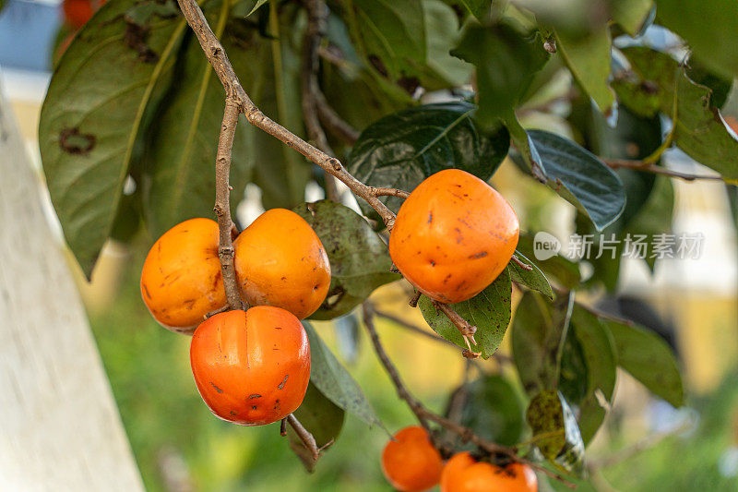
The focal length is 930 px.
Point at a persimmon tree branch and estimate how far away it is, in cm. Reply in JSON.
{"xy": [434, 416], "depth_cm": 74.1}
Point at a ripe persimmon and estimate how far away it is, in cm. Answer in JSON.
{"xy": [453, 235], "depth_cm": 49.1}
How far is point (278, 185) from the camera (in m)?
0.88
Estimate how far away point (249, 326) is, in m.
0.52
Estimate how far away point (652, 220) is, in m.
0.97
